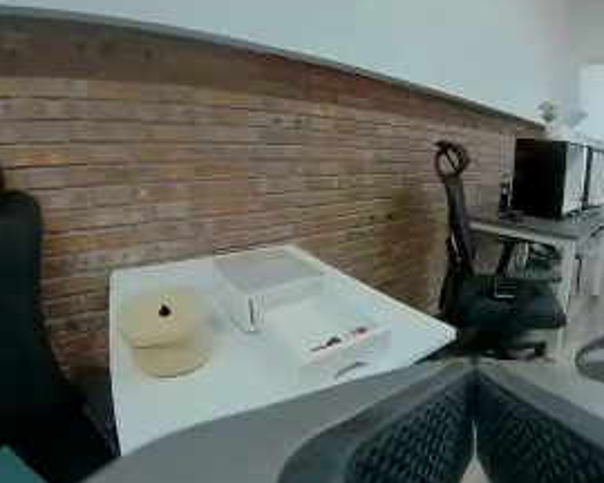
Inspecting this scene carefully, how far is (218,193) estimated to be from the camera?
1.235 m

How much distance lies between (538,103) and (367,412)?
2.829 m

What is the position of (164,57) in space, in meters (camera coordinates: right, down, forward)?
(-0.467, -0.539, 1.037)

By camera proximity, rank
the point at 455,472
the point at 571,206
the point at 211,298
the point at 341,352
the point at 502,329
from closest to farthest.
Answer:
1. the point at 455,472
2. the point at 341,352
3. the point at 211,298
4. the point at 502,329
5. the point at 571,206

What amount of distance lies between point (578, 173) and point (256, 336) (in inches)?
78.27

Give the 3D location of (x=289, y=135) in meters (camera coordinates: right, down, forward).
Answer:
(-0.062, -0.397, 1.313)

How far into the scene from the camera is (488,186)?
2112mm

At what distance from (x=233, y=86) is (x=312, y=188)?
0.491 m

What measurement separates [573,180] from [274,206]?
5.542 ft

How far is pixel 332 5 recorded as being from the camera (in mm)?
1114

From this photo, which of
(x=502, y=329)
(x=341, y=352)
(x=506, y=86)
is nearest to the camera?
(x=341, y=352)

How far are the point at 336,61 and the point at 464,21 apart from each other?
2.966 ft

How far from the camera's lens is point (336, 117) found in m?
1.388

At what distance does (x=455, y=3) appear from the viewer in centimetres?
138.7

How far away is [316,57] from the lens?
1.149 metres

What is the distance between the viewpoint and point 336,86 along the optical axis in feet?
4.434

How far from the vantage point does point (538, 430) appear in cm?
6.5

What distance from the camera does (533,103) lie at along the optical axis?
1.990 metres

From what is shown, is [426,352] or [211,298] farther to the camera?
[211,298]

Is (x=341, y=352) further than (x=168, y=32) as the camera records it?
No

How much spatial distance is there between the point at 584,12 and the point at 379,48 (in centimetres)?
251.2

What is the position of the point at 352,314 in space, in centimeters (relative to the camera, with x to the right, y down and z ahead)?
(9.5, 14.7, 69.6)

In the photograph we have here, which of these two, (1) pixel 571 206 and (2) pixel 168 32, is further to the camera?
(1) pixel 571 206
